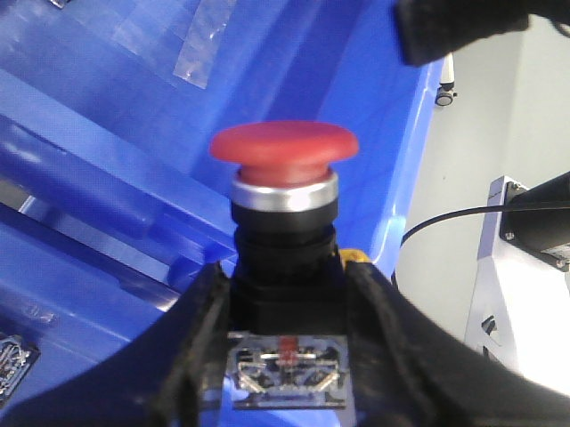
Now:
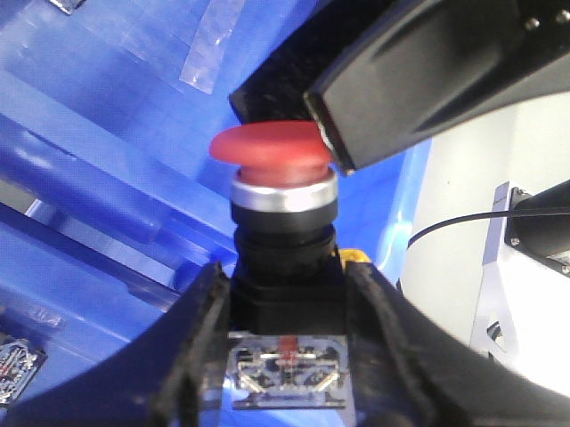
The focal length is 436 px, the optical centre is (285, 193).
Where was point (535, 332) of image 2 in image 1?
[530, 326]
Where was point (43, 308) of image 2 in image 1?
[35, 305]
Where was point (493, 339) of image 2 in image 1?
[488, 333]
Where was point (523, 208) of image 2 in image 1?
[518, 203]
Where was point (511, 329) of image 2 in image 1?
[506, 323]
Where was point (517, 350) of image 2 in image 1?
[513, 344]
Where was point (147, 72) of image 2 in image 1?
[140, 66]
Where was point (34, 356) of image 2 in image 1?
[27, 352]
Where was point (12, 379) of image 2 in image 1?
[4, 375]
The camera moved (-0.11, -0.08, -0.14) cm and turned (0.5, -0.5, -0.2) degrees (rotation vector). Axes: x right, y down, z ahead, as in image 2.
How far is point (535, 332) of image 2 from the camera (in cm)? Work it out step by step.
Same point in image 1: (530, 326)
Lens distortion: small
With the camera's turn undone = (530, 326) rotated by (-0.5, 0.5, 0.2) degrees = (535, 332)
Disparity in x = 535 - 535 = 0 px, too small to triangulate
Depth by eye ~ 49.6 cm
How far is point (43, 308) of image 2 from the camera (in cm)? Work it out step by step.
Same point in image 1: (35, 305)
Lens distortion: small
With the camera's turn undone = (35, 305) rotated by (-0.5, 0.5, 0.2) degrees = (39, 308)
Disparity in x = 39 - 43 = -4 px, too small to triangulate
Depth by eye ~ 15.0 cm
